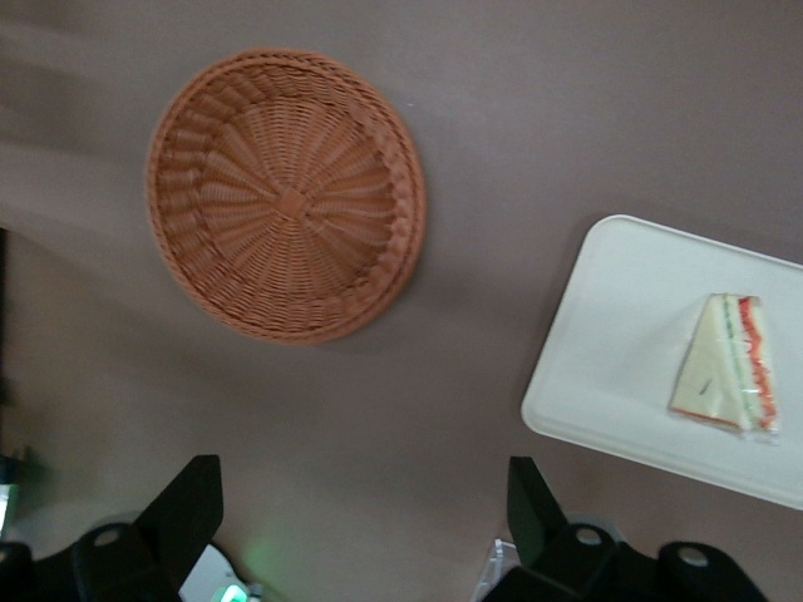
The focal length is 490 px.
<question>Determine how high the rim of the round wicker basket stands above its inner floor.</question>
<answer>approximately 1.8 inches</answer>
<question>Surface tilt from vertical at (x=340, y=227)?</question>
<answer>approximately 88°</answer>
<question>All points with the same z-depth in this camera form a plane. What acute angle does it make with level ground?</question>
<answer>approximately 16°</answer>
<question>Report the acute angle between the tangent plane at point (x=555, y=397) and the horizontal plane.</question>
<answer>approximately 1°</answer>
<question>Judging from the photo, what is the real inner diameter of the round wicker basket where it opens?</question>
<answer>approximately 10.8 inches</answer>
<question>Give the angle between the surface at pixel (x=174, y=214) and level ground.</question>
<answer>approximately 54°</answer>
